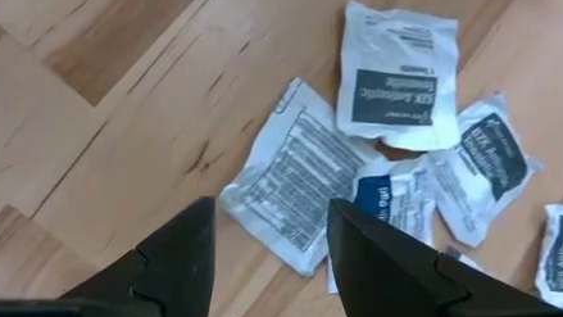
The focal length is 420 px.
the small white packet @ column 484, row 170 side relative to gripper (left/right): right
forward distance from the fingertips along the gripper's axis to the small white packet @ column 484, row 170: 6.4cm
